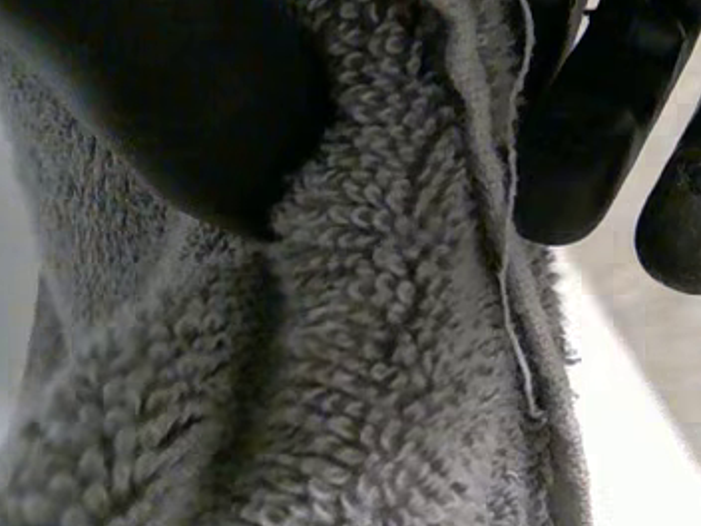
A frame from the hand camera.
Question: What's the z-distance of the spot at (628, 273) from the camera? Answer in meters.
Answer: About 0.673 m

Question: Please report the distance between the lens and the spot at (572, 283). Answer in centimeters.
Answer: About 68.3 cm

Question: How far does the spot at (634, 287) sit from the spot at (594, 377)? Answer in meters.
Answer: About 0.120 m

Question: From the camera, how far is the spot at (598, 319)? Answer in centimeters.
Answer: About 67.4 cm

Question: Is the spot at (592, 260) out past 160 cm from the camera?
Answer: Nope

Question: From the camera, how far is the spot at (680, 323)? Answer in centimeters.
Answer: About 63.8 cm

